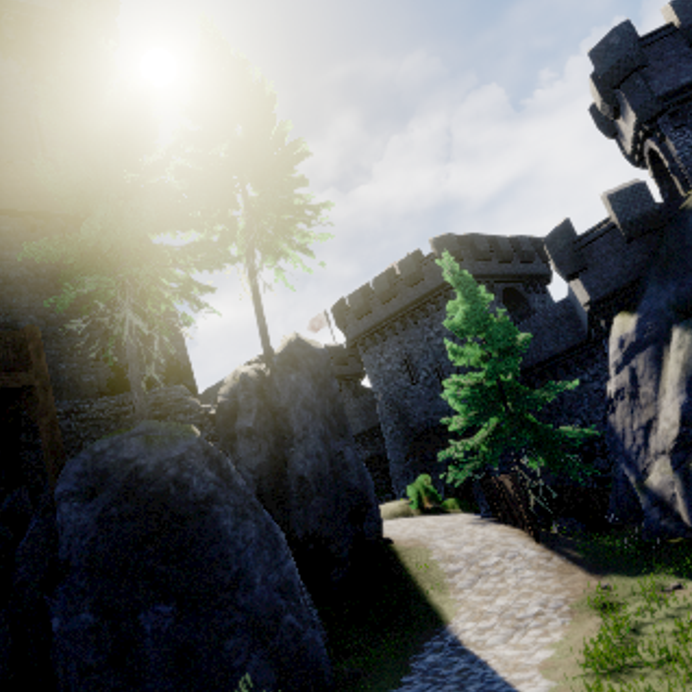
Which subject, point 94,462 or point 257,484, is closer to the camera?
point 94,462

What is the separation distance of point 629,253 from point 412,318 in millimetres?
20234

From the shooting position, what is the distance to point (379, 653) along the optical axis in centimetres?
1731

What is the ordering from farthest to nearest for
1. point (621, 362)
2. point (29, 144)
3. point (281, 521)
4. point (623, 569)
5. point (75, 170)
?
point (621, 362), point (29, 144), point (281, 521), point (623, 569), point (75, 170)

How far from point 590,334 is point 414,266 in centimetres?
1228

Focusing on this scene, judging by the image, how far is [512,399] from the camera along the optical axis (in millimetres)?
27490

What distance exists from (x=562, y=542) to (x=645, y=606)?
7458 mm

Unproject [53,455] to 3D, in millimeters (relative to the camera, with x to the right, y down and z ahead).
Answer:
(-6243, 2328, 14172)

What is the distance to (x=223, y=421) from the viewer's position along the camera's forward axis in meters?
20.0

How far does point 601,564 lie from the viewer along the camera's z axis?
19.1 m

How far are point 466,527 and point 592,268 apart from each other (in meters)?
11.8

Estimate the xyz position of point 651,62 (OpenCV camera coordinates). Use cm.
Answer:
(1127, -1075, 2760)

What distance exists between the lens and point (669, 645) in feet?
40.0

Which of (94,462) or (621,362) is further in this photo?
(621,362)

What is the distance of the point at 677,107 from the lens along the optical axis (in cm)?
2761

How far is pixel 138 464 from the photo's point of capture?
1377 cm

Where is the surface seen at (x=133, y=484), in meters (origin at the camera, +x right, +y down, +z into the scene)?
(-4.30, 2.76, 13.65)

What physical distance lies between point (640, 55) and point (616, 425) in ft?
45.6

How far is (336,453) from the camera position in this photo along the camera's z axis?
2099 centimetres

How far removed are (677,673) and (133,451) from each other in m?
9.72

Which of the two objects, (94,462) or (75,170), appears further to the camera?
(75,170)

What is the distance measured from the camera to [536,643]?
14541mm

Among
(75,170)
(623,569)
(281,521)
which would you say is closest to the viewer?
(75,170)
